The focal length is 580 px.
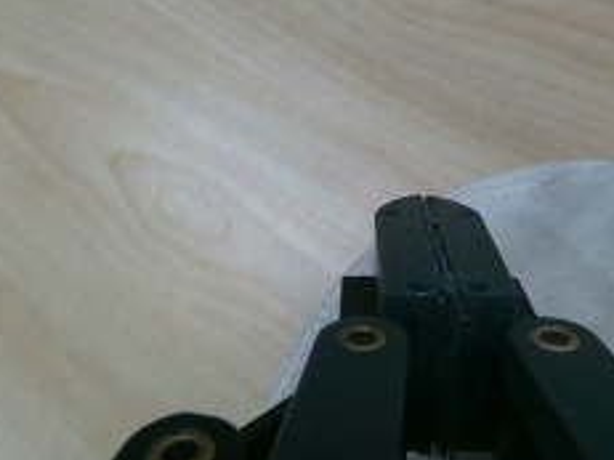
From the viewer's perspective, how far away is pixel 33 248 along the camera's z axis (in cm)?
17.1

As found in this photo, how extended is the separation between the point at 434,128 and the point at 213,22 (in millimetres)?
81

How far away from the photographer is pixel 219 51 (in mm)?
186

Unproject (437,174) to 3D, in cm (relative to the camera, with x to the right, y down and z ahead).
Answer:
(3.7, -1.6, 16.1)

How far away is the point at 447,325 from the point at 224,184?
10.2 cm

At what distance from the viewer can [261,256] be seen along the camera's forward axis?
0.16 m

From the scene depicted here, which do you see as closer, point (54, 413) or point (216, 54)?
point (54, 413)

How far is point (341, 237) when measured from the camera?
0.519 ft

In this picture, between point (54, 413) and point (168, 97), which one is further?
point (168, 97)

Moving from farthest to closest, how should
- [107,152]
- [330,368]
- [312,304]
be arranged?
[107,152], [312,304], [330,368]

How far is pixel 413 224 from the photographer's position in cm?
10.7

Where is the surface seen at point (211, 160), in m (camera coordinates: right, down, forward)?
(-0.027, -0.020, 0.173)

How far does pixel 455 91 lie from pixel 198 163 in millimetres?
79

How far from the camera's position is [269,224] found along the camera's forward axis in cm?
16.3

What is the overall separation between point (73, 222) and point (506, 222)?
4.76 inches

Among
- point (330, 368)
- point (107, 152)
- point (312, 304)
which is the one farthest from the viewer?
point (107, 152)

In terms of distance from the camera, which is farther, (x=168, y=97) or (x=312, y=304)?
(x=168, y=97)

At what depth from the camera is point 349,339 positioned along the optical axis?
0.246 ft

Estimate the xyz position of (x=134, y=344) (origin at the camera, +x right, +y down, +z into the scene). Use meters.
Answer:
(-0.044, 0.029, 0.157)

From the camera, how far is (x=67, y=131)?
18.3 centimetres

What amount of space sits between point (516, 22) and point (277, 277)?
0.358 ft

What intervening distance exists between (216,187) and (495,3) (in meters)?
0.10

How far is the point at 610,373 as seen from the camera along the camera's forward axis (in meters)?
0.06
